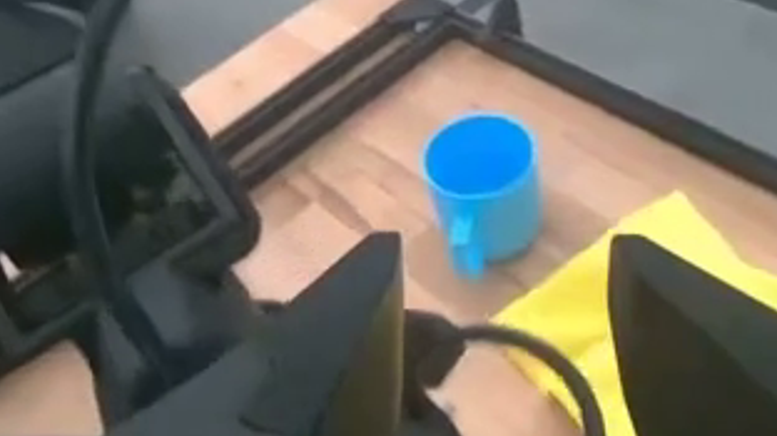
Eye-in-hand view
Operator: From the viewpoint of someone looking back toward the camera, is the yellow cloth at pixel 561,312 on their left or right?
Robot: left
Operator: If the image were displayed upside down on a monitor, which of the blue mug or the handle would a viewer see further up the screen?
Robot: the handle
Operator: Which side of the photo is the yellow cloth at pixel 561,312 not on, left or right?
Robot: left
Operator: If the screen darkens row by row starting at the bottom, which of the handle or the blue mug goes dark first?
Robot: the handle
